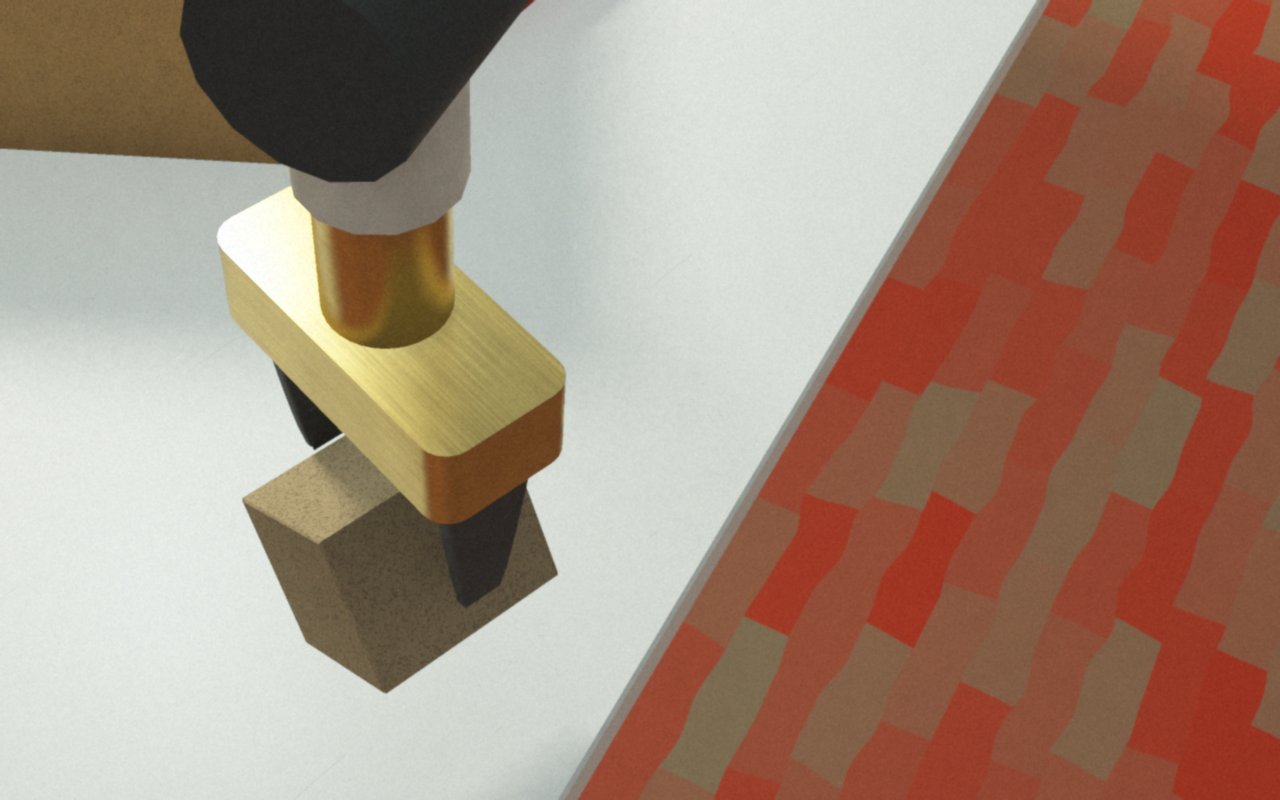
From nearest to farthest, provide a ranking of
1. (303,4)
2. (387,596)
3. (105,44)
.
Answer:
1. (303,4)
2. (387,596)
3. (105,44)

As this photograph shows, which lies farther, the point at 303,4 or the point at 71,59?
the point at 71,59

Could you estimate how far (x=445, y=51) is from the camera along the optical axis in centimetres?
53.4

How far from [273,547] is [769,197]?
0.408m

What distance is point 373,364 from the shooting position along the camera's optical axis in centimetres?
64.7

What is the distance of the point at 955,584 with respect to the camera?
197.5 centimetres

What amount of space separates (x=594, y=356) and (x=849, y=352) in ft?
3.959

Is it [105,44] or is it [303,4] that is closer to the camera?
[303,4]

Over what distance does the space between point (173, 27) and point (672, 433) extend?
12.63 inches

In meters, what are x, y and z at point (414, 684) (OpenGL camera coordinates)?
(-0.099, -0.124, -0.853)

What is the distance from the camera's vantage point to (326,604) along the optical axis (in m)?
0.742

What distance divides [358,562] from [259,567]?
0.176 m

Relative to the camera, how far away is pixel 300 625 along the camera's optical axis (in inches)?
30.88

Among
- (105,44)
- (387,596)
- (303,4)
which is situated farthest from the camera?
(105,44)

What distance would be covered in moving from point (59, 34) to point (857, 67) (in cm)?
44.7

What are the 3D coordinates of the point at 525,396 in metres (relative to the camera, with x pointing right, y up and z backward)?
(-0.038, 0.001, -0.642)

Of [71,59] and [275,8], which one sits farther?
[71,59]

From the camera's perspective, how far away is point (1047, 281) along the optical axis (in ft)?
7.398

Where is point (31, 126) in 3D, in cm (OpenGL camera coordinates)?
(-31.9, 14.3, -102.4)

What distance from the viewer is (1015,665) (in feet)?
6.300

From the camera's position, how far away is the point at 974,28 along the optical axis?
116.8 centimetres

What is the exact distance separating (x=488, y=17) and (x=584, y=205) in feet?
1.623

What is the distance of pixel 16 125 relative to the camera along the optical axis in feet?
3.356
